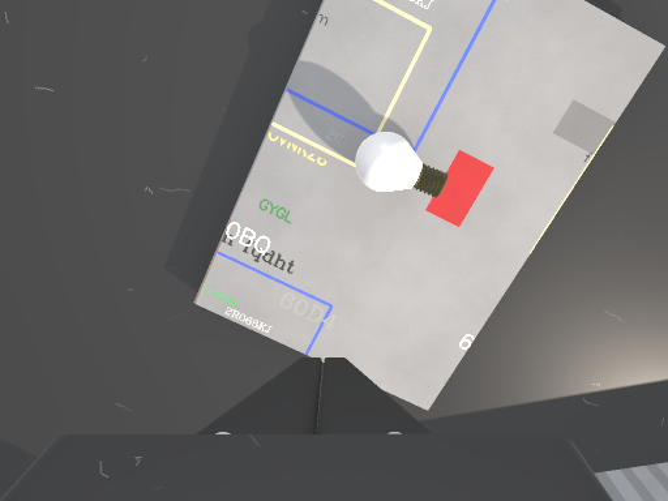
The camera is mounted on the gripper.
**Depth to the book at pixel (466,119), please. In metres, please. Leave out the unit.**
0.232

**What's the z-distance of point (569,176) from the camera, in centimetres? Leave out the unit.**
23.7

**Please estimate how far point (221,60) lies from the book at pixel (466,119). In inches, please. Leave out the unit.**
5.3

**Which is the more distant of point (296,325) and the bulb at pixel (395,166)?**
point (296,325)

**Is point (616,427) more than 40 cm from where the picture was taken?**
No.

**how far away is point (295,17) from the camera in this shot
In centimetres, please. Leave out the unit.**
23.4

